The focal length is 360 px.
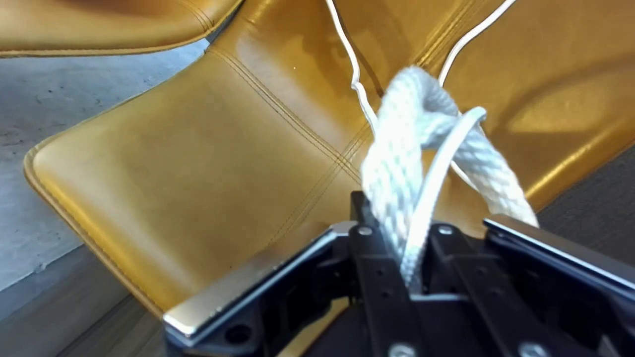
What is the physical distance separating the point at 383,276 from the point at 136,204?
0.226m

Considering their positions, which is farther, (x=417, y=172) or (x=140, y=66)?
(x=140, y=66)

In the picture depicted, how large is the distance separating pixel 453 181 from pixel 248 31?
309 mm

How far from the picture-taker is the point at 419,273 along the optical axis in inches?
4.95

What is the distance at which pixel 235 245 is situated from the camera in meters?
0.296

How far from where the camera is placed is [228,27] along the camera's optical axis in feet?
1.454

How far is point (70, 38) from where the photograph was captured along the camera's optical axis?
0.987 feet

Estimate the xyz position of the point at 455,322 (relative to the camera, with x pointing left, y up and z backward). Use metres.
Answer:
(-0.033, -0.034, -0.088)

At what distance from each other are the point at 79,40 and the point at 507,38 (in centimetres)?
41.1

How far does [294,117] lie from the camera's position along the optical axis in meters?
0.453

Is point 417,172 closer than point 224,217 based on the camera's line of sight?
Yes

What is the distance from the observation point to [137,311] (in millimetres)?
1100

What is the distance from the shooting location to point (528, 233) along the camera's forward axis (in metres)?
0.122

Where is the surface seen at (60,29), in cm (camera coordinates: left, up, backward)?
(20.9, 12.3, -29.7)

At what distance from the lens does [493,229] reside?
12.9 cm

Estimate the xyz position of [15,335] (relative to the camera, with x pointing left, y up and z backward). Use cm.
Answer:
(34.8, -18.1, -42.1)

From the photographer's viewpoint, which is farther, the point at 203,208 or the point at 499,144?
the point at 499,144

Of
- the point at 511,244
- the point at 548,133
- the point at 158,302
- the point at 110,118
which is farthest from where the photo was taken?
the point at 548,133

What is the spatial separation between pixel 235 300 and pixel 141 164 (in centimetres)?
22.9

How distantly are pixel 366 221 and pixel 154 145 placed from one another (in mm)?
231

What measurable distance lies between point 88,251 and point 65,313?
0.171 metres

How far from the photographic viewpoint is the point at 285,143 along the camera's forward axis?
42.6 cm

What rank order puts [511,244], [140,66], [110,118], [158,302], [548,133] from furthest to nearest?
1. [140,66]
2. [548,133]
3. [110,118]
4. [158,302]
5. [511,244]
